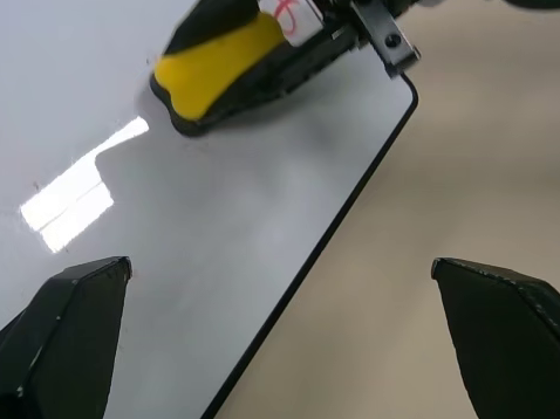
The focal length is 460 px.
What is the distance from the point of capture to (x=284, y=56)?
0.189 meters

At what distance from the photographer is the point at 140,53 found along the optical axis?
0.206m

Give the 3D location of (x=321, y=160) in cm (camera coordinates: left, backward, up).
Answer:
(-2.1, -24.4, 2.5)

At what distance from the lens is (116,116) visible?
19.1cm

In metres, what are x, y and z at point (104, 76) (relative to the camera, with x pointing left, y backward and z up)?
(0.074, -0.193, 0.056)

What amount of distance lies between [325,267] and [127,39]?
0.141 metres

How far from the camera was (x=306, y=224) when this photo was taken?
0.226 m

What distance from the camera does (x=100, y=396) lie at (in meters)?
0.079

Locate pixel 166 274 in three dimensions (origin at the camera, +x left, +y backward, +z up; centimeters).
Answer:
(4.5, -18.2, -2.6)

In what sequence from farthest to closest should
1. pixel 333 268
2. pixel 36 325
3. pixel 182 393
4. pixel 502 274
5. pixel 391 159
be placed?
pixel 391 159 → pixel 333 268 → pixel 182 393 → pixel 502 274 → pixel 36 325

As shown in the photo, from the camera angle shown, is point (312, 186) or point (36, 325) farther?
point (312, 186)

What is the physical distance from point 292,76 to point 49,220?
110 mm

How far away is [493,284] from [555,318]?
0.54 inches

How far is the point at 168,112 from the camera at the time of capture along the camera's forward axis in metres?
0.204

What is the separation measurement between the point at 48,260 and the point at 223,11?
12.1 cm

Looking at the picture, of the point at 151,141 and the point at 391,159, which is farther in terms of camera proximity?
the point at 391,159

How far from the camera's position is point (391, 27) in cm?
18.1

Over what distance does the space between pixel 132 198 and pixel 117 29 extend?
0.079 meters

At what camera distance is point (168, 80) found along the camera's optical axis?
195mm

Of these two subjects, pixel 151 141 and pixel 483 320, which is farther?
pixel 151 141

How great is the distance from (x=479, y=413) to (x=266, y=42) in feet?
0.546

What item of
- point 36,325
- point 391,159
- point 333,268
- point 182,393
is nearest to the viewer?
point 36,325

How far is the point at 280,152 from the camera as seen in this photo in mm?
231
